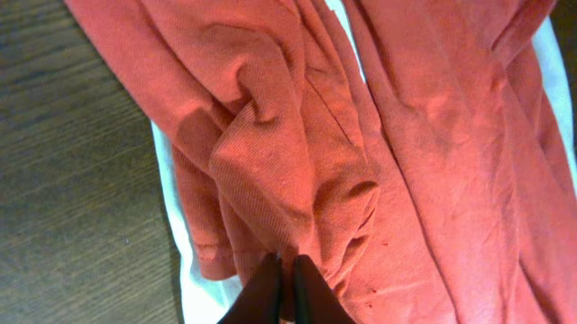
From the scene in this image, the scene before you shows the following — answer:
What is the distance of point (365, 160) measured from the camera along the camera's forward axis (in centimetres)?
14.2

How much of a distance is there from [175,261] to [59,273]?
42mm

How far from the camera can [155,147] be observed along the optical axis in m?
0.12

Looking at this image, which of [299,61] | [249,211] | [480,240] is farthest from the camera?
[480,240]

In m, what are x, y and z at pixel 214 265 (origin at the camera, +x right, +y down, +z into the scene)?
(-0.030, 0.044, 0.122)

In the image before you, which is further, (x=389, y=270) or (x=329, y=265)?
(x=389, y=270)

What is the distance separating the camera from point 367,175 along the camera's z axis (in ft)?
0.46

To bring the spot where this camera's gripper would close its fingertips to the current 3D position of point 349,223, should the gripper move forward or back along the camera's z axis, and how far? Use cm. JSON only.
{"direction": "forward", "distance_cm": 3.8}

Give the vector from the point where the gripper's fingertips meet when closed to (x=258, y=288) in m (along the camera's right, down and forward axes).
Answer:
(-0.006, -0.005, -0.026)

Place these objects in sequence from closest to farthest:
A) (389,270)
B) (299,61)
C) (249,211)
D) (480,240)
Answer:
(249,211)
(299,61)
(389,270)
(480,240)

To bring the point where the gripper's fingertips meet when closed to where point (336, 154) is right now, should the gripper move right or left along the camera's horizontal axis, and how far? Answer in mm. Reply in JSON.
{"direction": "right", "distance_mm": 24}

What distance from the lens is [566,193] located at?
211mm

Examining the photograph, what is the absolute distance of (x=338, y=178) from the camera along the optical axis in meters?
0.14

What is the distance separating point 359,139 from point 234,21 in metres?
0.08

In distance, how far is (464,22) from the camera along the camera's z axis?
0.551ft

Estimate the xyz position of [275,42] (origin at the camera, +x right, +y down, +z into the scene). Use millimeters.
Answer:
(-4, -50, 124)

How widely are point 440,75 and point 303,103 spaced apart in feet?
0.27

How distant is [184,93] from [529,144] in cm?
21.7

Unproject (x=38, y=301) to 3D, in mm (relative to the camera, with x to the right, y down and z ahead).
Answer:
(-93, 53, 109)

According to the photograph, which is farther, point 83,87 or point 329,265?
point 329,265

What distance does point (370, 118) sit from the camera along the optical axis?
14.8 centimetres

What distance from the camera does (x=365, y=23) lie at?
0.478ft

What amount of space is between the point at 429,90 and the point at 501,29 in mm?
76

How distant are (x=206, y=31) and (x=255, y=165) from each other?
0.185 ft

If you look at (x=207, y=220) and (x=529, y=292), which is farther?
(x=529, y=292)

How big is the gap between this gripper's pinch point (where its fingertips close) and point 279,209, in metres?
0.02

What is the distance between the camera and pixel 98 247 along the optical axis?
115 millimetres
